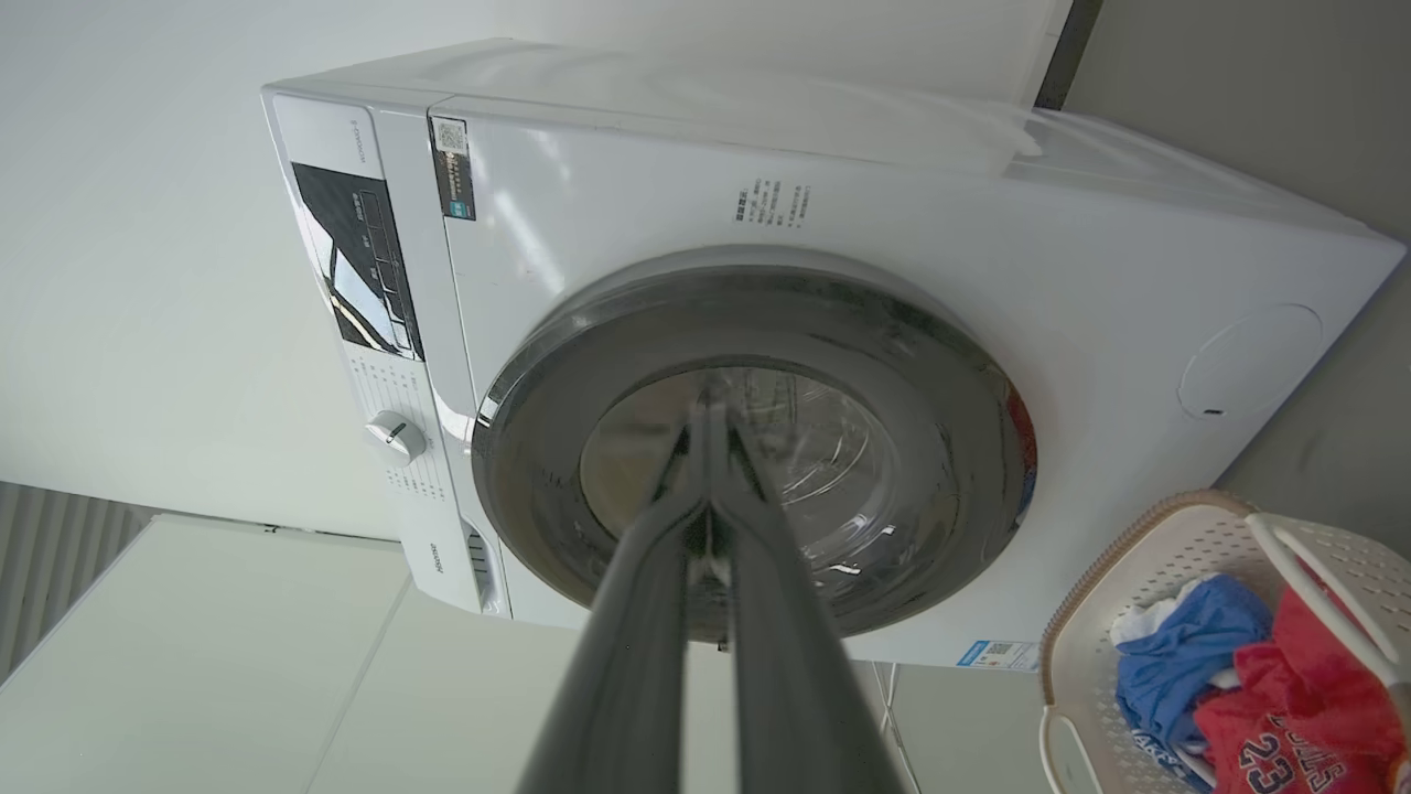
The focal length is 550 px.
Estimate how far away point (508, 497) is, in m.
0.505
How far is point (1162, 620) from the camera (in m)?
0.476
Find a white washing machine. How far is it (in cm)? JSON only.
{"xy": [1011, 310], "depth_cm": 40.3}
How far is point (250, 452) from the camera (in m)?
1.410
